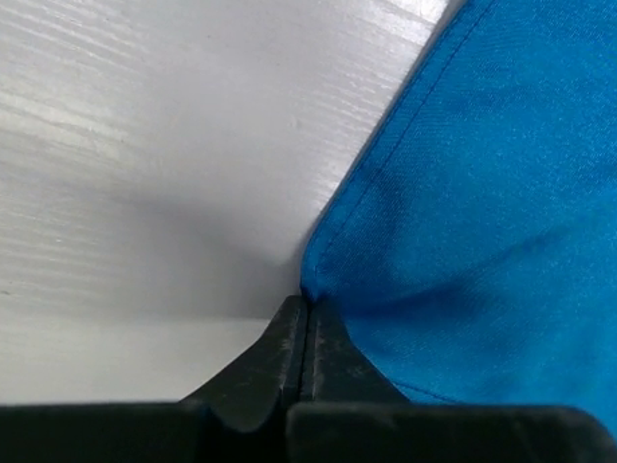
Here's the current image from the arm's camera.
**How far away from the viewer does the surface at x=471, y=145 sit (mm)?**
about 133 mm

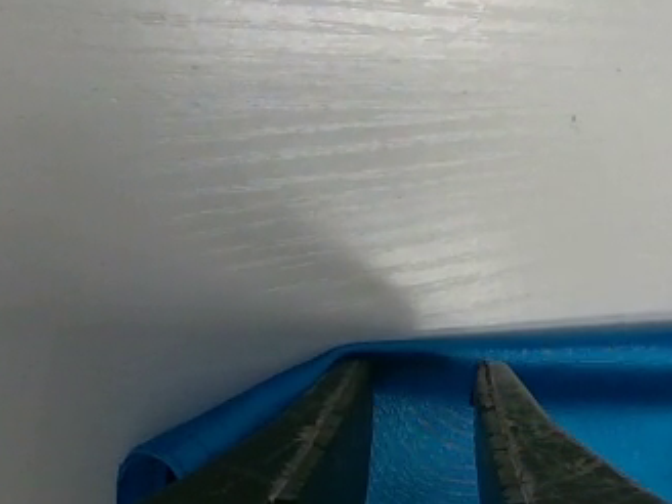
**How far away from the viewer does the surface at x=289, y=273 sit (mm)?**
about 137 mm

